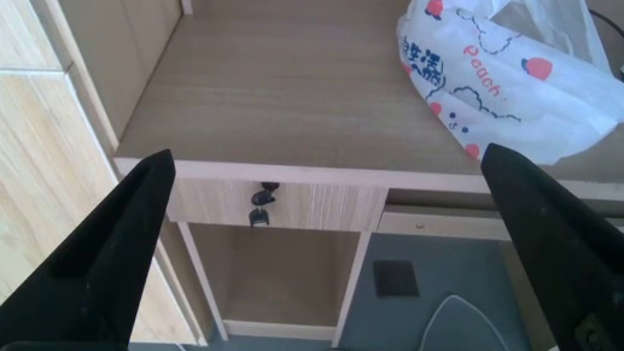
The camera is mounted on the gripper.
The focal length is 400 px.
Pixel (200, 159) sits 17.6 inches from the camera.
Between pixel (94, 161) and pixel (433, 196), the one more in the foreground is pixel (94, 161).
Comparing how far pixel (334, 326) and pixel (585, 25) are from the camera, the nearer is pixel (585, 25).
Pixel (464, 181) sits 18.2 inches from the camera.
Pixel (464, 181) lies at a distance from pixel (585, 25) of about 10.9 inches.
